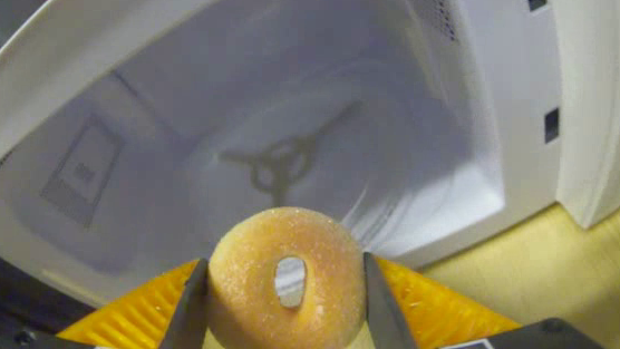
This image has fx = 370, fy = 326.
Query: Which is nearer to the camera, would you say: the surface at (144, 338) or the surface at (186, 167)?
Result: The surface at (144, 338).
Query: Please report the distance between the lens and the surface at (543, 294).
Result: 0.178 m.
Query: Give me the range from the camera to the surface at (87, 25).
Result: 0.080 m.
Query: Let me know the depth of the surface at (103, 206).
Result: 0.261 m.
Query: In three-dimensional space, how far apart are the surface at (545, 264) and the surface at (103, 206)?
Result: 0.332 m.
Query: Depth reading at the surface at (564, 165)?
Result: 0.165 m.
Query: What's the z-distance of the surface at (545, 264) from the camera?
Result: 0.190 m.
